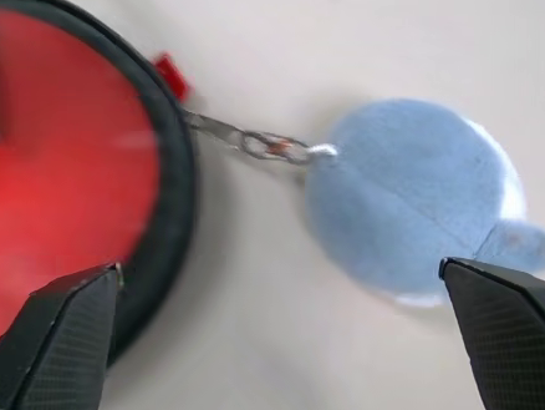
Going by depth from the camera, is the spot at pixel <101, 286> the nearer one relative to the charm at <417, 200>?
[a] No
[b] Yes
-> b
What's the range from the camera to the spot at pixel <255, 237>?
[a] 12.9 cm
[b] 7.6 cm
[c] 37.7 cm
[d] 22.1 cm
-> d
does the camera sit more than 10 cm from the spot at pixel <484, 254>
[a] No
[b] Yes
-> b
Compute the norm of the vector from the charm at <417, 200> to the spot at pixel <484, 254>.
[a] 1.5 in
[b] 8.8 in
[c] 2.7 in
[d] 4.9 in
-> a
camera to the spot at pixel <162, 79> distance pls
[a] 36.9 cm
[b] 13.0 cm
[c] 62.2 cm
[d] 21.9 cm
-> d
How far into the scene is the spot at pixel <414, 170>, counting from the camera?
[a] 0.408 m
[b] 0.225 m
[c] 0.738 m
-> b
